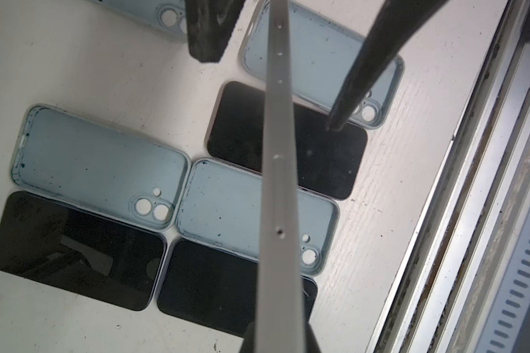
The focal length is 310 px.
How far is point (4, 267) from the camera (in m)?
0.284
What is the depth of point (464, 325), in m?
0.332
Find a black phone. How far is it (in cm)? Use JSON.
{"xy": [208, 286], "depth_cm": 30.0}
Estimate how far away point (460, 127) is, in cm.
32.7
